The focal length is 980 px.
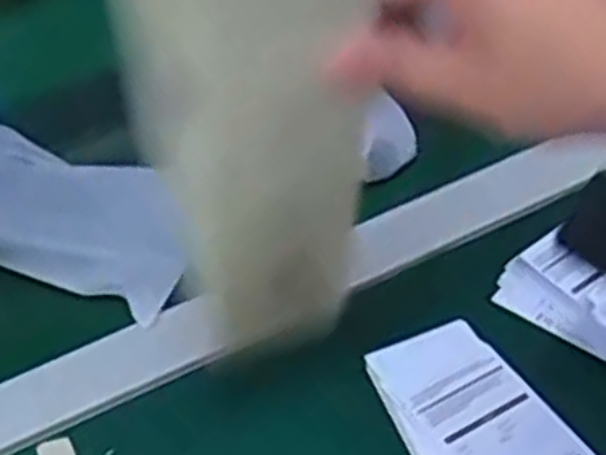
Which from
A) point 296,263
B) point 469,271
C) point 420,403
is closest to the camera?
point 296,263

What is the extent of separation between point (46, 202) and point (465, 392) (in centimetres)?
25.2

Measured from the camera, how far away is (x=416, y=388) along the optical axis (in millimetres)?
460

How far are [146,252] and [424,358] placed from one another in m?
0.168

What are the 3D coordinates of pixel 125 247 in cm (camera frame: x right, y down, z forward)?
(-9.7, 1.1, 54.1)

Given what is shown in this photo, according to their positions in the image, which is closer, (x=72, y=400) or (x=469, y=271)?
(x=72, y=400)

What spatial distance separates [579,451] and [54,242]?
298 millimetres

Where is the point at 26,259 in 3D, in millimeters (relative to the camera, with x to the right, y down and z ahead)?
(-154, 18, 547)

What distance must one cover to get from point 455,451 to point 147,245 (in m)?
0.208

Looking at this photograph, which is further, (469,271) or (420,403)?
(469,271)

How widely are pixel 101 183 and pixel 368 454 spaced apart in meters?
0.224

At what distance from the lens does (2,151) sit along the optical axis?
0.556 m

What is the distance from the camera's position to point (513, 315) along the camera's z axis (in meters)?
0.506

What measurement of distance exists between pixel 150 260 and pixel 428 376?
17.0cm

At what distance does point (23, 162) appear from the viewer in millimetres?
556

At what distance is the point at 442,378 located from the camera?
46.5cm

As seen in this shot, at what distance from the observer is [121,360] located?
492mm

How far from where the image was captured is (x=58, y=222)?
54.2cm

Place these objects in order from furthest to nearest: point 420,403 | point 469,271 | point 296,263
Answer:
point 469,271
point 420,403
point 296,263

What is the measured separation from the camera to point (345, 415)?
0.460m

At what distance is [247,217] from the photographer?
393 mm

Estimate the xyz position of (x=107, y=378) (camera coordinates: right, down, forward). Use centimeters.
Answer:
(-9.7, 7.5, 48.3)
